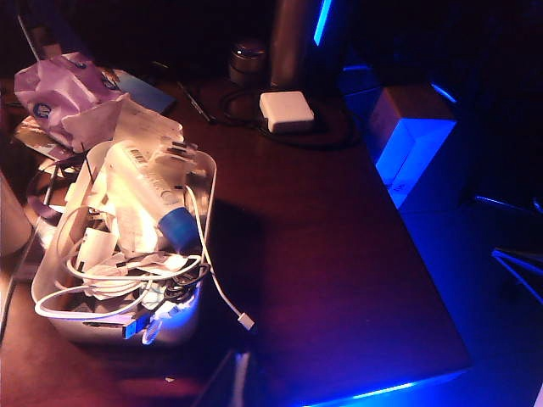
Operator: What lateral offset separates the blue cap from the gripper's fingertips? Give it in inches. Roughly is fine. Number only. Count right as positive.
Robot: -4
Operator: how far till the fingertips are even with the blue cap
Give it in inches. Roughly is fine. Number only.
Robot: 12
